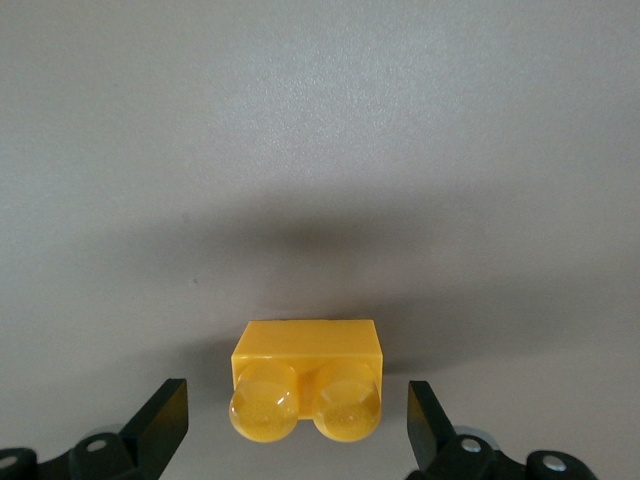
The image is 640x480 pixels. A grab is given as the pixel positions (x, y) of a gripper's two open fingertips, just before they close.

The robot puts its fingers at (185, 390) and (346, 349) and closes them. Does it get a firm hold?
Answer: No

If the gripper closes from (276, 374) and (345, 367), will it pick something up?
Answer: No

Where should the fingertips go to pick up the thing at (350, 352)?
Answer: [[216, 383], [407, 358]]

